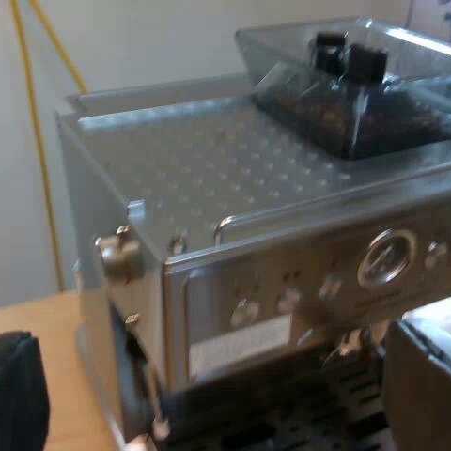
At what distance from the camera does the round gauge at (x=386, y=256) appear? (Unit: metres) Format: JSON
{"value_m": 0.352}
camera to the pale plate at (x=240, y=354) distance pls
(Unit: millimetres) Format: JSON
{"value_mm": 339}
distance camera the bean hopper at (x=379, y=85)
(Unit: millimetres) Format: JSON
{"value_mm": 353}
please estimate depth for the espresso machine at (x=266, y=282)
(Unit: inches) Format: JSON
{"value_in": 12.5}
